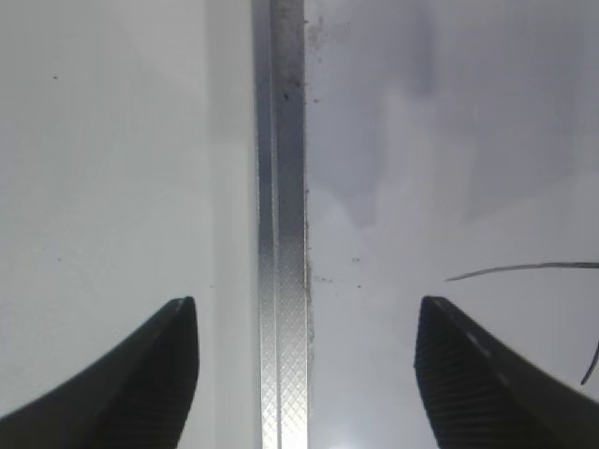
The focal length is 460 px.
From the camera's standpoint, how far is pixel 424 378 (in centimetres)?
11.3

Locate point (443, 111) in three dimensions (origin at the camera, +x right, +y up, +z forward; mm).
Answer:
(50, 34, 160)

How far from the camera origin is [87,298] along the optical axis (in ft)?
0.531

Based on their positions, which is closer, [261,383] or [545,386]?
[545,386]

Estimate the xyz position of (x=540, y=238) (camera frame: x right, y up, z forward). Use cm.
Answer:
(8.7, -1.1, 16.8)

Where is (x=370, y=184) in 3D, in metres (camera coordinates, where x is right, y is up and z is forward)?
(0.025, 0.009, 0.161)

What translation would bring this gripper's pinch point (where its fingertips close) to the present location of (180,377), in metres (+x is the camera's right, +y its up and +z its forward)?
(-0.029, -0.006, -0.016)

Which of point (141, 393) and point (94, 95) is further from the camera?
point (94, 95)

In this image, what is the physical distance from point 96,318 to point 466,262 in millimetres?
133

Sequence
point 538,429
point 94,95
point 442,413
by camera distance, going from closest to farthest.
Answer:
1. point 538,429
2. point 442,413
3. point 94,95

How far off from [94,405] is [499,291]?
0.142 meters

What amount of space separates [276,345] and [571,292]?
110mm

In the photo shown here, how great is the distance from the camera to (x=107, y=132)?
156mm

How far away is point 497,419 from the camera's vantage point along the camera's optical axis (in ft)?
0.250

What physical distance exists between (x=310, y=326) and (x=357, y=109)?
0.078 m

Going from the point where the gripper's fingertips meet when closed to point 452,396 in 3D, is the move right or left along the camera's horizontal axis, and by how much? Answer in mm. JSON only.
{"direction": "right", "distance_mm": 29}

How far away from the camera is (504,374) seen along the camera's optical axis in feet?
0.266

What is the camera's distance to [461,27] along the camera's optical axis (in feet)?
0.517

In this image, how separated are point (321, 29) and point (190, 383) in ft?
0.379

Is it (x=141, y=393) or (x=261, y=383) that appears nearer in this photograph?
(x=141, y=393)

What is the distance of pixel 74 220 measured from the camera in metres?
0.159

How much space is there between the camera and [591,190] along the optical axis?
168 mm

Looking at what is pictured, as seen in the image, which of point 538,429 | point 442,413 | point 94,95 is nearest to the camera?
point 538,429

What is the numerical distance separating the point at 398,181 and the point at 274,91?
0.053 metres

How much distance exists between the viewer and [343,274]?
164 mm

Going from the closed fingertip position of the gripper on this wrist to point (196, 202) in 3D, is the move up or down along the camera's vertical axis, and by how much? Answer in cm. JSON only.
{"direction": "up", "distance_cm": 3.4}

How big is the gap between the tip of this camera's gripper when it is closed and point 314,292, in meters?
0.043
